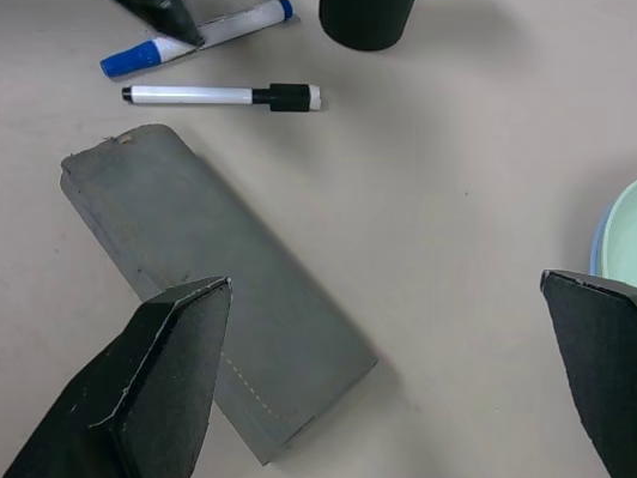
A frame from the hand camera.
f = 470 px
[INFO] the surface at x=583, y=388 / the surface at x=65, y=107 distance (millimeters): 285
[INFO] which farther the surface at x=583, y=388 vs the surface at x=92, y=298: surface at x=92, y=298
[INFO] the surface at x=5, y=244 camera distance (millimeters): 224
[INFO] distance from camera to the surface at x=310, y=363 (millimeters): 191
[INFO] the surface at x=311, y=4 depth estimate (millimeters): 341
[INFO] nearest pick (the surface at x=65, y=107, the surface at x=547, y=106): surface at x=65, y=107
[INFO] straight-line distance the surface at x=310, y=363 to the surface at x=311, y=4 (millimeters): 267
[INFO] dist the surface at x=5, y=244 to the surface at x=547, y=106 (millimeters): 328
